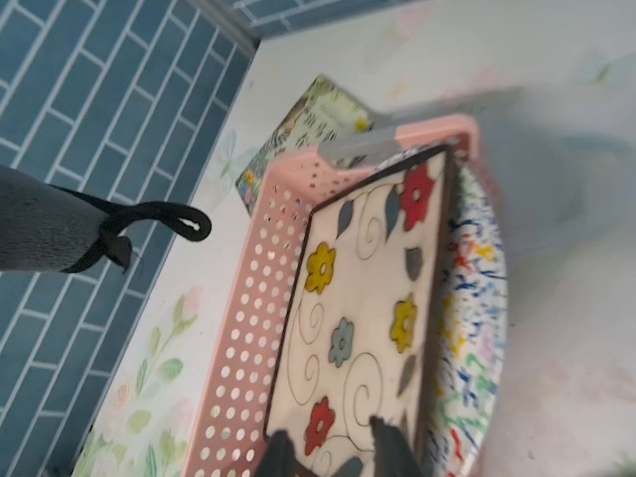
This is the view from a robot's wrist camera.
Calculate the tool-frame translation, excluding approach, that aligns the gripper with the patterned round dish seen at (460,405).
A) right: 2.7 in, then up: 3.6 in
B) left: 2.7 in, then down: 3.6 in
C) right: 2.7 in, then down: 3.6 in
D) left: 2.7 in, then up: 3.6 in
C) right: 2.7 in, then down: 3.6 in
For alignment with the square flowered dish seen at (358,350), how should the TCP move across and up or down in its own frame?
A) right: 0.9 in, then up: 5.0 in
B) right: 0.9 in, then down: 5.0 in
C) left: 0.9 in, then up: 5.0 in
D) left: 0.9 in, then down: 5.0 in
B) right: 0.9 in, then down: 5.0 in
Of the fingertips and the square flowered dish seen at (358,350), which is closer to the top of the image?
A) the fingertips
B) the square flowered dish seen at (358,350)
B) the square flowered dish seen at (358,350)
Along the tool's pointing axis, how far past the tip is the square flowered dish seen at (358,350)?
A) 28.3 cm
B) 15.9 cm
B) 15.9 cm
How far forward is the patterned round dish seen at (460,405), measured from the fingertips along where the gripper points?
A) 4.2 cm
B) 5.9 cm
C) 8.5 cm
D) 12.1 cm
C) 8.5 cm
